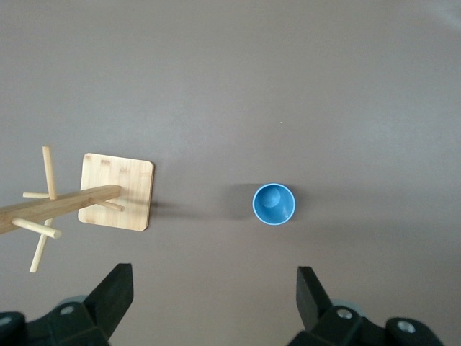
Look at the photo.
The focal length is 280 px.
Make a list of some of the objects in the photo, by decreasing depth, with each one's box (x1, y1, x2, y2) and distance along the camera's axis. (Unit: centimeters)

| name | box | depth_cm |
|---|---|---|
| blue cup | [253, 183, 295, 226] | 62.4 |
| wooden mug tree | [0, 146, 154, 272] | 60.7 |

